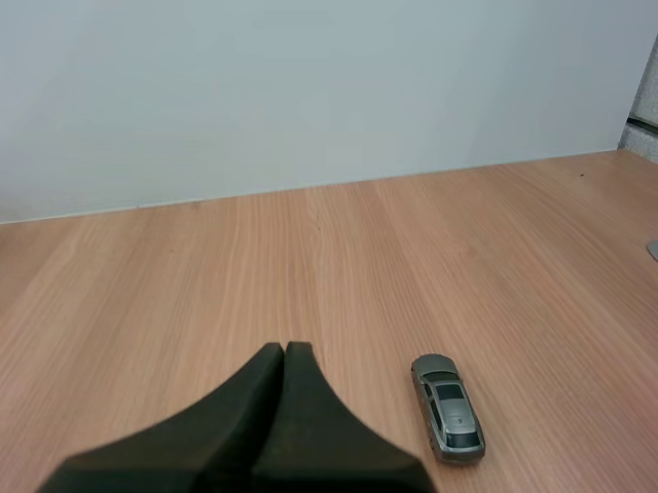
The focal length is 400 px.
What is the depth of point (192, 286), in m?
0.352
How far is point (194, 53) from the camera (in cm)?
38.8
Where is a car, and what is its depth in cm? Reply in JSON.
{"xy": [453, 423], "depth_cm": 20.9}
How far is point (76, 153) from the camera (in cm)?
43.2
